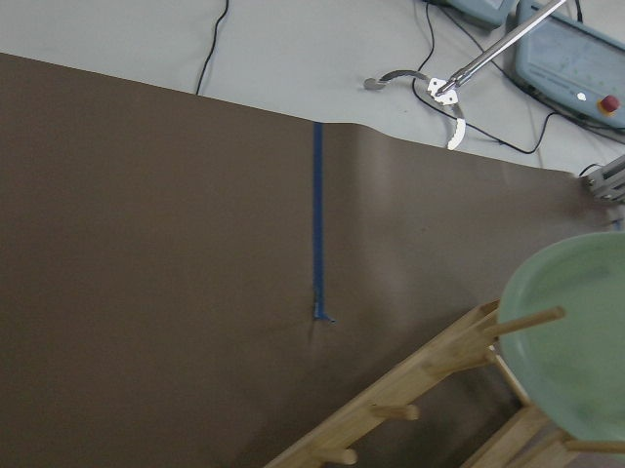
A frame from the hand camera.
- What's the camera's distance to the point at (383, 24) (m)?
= 0.764
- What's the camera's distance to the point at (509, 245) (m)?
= 0.523
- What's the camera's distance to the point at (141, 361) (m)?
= 0.371
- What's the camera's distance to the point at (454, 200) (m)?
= 0.525
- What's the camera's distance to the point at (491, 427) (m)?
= 0.431
